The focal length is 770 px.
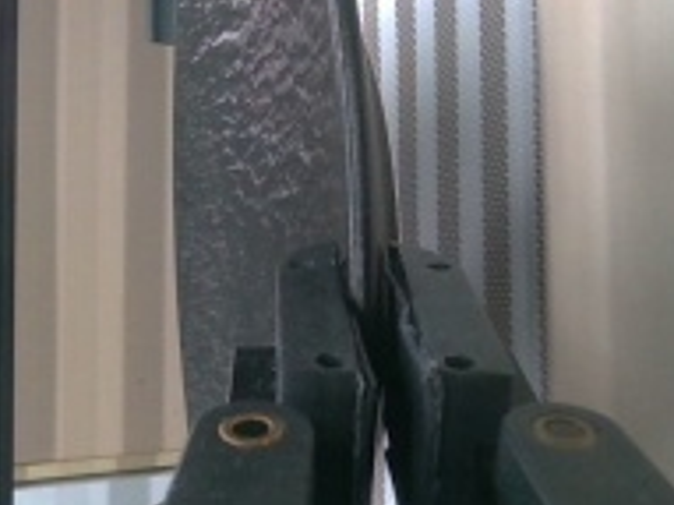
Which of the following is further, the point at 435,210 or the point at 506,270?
the point at 435,210

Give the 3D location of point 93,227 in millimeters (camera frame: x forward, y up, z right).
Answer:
(1373, 45, -446)

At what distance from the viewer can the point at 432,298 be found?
9.4 cm

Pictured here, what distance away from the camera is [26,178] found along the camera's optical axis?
1.320m

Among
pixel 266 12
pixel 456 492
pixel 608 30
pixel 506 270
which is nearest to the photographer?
pixel 456 492

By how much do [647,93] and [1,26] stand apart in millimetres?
1051

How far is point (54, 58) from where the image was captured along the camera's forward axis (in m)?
1.354

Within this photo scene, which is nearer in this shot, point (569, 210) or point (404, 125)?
point (569, 210)

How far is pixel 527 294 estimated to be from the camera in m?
0.210

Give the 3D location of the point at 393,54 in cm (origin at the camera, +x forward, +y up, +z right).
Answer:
(27.3, 7.0, 1.9)

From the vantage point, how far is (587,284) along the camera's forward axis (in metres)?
0.186

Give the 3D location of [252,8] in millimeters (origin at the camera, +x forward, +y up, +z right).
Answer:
(170, 54, -19)

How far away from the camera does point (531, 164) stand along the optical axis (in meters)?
0.211

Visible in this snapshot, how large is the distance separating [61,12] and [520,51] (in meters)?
1.325

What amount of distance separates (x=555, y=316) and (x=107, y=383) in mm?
1285

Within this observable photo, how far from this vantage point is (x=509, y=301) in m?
0.217

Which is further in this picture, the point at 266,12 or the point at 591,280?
the point at 591,280

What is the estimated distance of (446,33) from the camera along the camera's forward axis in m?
0.245

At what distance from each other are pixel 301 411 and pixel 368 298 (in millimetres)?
25

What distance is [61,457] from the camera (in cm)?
131.6

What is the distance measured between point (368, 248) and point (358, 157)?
1.3 centimetres

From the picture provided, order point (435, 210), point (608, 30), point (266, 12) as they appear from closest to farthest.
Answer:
point (266, 12) → point (608, 30) → point (435, 210)

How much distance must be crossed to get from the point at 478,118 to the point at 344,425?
0.553 ft
